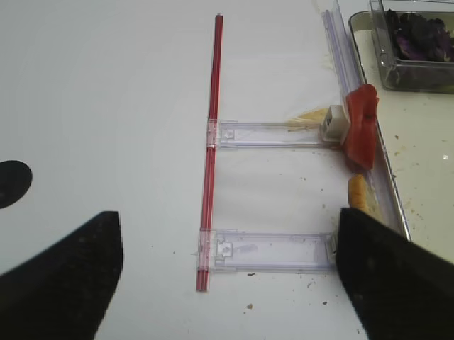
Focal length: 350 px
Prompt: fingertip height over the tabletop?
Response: 0.214 meters.

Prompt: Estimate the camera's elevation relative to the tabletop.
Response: 0.330 meters.

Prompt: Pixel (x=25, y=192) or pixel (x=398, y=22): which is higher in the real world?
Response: Pixel (x=398, y=22).

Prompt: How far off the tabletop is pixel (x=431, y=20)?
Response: 0.025 meters.

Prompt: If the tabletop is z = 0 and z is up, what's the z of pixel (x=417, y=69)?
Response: 0.030 meters.

